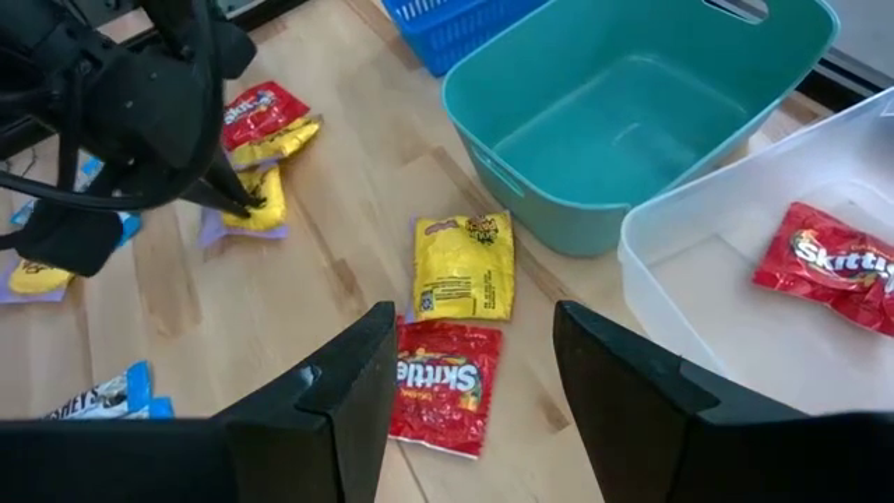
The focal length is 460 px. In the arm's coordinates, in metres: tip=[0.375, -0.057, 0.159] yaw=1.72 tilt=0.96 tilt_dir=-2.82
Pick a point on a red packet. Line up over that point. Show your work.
Red packet: at (824, 266)
Spot straight below the gripper: (537, 447)
Error right in the picture ≈ 0.164 m
Error up in the picture ≈ 0.083 m
Picture right, in the arm's axes = (cos(yaw), sin(yaw)) = (cos(1.72), sin(1.72)) = (-0.149, 0.989)
Picture up, in the arm's axes = (-sin(yaw), cos(yaw)) = (-0.989, -0.149)
Move = error right × picture right + error up × picture up = 0.164 × (-0.149, 0.989) + 0.083 × (-0.989, -0.149) = (-0.107, 0.150) m
Goal = tip + move = (0.375, -0.057) + (-0.107, 0.150) = (0.268, 0.093) m
Length of the move = √((-0.107)² + 0.150²) = 0.184 m
Lined up already (within 0.02 m)? 0.184 ≥ 0.02, so no
